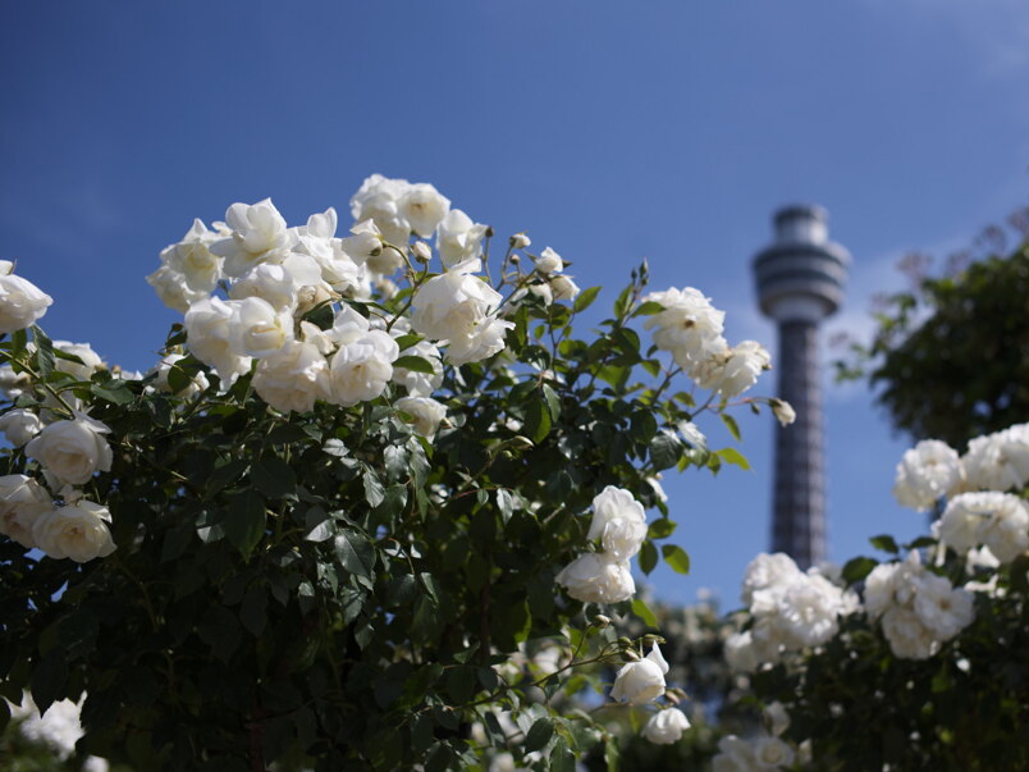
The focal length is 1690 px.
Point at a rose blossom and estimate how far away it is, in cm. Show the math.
Pixel: (72, 450)
Endpoints: (28, 455), (108, 444)
Apparent size = sqrt((108 - 28)**2 + (455 - 444)**2) = 81 px
Actual size ~ 6.4 cm
Distance from the camera = focal length * actual size / apparent size = 1690 * 6.4 / 81 = 133.5 cm
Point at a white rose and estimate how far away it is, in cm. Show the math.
Pixel: (460, 316)
Endpoints: (424, 283), (498, 351)
Apparent size = sqrt((498 - 424)**2 + (351 - 283)**2) = 100 px
Actual size ~ 8.3 cm
Distance from the camera = focal length * actual size / apparent size = 1690 * 8.3 / 100 = 140.3 cm
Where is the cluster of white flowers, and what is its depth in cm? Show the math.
Pixel: (334, 282)
Endpoints: (161, 297), (499, 295)
Apparent size = sqrt((499 - 161)**2 + (297 - 295)**2) = 338 px
Actual size ~ 27.8 cm
Distance from the camera = focal length * actual size / apparent size = 1690 * 27.8 / 338 = 139.0 cm
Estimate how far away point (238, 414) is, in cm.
144.1
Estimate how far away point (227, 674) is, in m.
1.50
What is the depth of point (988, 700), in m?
1.85
